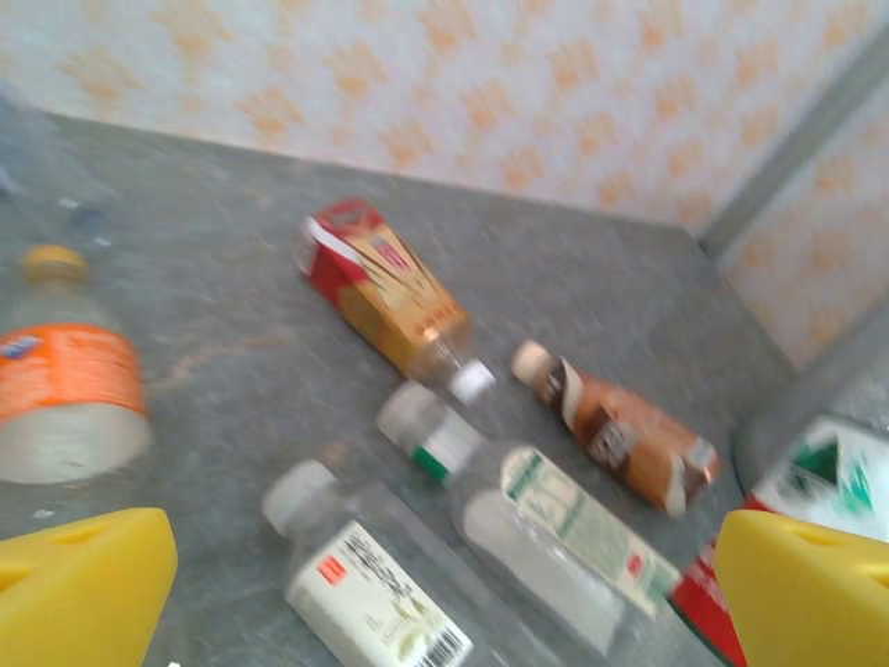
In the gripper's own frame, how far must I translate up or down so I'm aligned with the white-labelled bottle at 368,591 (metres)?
0.147 m down
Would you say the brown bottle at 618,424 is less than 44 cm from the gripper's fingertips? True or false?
true
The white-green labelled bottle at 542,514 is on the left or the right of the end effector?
right
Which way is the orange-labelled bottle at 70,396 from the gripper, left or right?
left
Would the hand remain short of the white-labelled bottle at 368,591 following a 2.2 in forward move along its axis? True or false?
true
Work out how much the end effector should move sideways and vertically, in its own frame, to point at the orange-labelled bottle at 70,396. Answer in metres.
0.169 m to the left / 0.059 m down
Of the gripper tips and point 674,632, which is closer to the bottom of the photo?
point 674,632
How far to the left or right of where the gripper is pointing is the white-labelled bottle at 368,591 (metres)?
0.035 m to the left
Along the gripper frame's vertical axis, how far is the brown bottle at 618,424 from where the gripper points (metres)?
0.157 m down
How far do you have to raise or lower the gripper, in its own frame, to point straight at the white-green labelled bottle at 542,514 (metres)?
0.150 m down
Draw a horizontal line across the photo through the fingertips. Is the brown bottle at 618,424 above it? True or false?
true
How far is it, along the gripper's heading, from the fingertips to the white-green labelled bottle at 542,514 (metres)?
0.160 m
